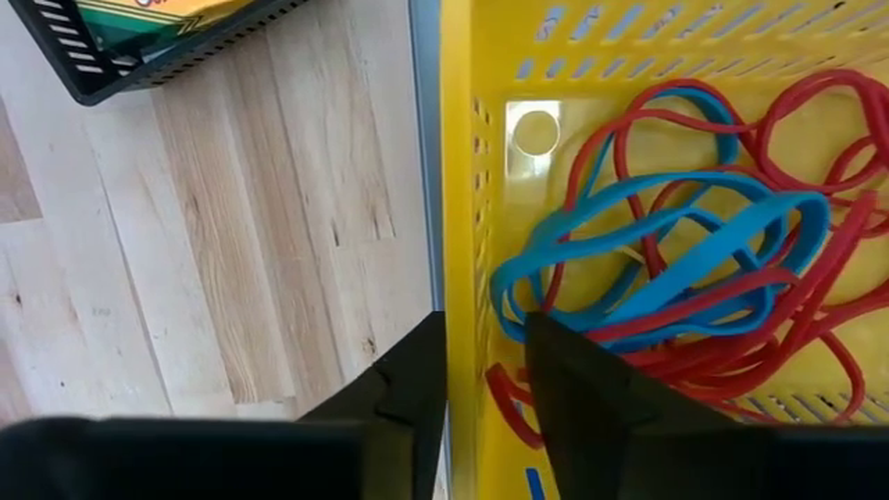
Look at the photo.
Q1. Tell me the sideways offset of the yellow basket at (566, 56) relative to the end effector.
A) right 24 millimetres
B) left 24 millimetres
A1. A

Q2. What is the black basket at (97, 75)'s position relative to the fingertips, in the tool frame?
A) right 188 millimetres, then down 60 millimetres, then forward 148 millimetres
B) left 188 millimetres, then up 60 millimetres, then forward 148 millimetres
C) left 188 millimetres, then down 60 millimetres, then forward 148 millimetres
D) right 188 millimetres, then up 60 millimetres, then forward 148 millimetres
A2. B

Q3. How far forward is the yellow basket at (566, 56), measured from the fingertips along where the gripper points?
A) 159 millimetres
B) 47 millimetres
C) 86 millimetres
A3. B

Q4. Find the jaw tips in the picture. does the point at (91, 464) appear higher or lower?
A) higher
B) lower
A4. B

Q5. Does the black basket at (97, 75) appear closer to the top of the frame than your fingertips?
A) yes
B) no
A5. A

